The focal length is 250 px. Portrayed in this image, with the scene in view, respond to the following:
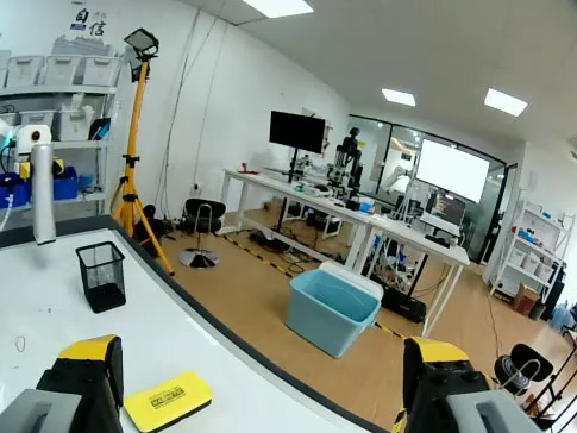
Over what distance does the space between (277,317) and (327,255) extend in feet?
4.552

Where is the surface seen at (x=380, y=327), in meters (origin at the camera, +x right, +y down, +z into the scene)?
(0.736, 0.850, 1.735)

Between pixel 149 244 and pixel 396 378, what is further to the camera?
pixel 149 244

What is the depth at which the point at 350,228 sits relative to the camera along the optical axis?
4151 millimetres

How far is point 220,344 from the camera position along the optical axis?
1.163 ft

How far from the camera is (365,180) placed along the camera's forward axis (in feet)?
18.874

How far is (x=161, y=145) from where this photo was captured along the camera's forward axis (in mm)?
2391

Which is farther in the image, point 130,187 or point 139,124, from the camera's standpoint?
point 139,124

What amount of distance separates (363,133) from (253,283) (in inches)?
192.18

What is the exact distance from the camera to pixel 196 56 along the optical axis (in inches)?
92.03

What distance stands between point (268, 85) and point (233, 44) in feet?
2.901

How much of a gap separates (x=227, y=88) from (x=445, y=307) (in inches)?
144.00

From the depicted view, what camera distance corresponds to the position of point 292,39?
2894 millimetres

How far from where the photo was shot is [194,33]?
7.152ft

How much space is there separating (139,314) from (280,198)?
405.6cm

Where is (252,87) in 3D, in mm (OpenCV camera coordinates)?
(-461, -1830, 3189)

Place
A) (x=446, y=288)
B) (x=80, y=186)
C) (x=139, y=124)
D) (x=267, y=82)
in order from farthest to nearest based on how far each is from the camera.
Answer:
(x=267, y=82) → (x=446, y=288) → (x=139, y=124) → (x=80, y=186)

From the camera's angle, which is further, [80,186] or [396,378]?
[80,186]

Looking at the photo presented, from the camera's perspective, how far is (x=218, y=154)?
3.086 m

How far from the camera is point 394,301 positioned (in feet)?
6.616

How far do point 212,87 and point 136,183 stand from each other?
146.8cm

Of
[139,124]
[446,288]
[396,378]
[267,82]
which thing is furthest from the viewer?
[267,82]

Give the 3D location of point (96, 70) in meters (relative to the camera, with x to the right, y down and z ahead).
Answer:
(-1.360, -1.124, 1.208)
